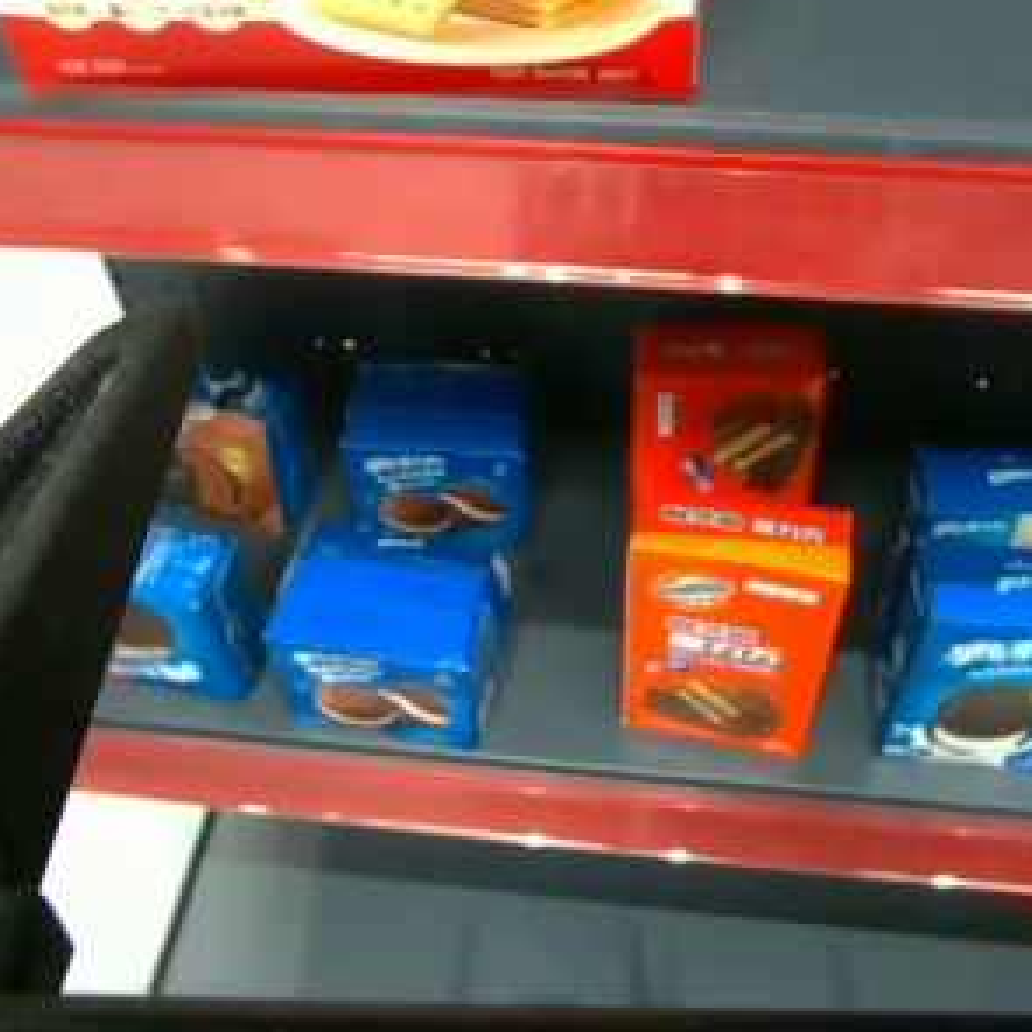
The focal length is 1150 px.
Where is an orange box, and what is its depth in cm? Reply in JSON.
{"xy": [736, 568], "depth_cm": 61.4}
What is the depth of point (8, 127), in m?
0.348
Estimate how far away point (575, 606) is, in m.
0.751
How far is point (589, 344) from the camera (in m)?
0.807
